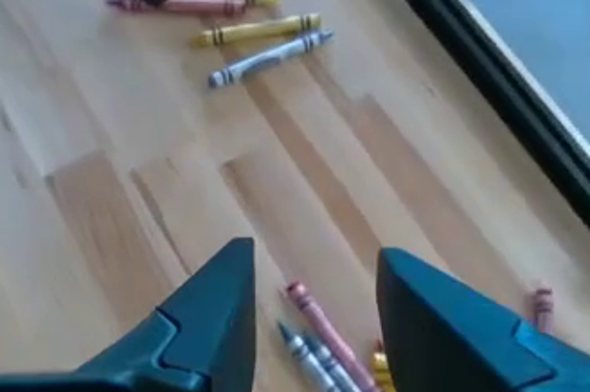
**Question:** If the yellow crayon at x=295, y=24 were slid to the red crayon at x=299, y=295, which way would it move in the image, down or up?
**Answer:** down

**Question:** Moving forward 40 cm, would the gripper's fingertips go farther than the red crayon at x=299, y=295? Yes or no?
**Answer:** yes

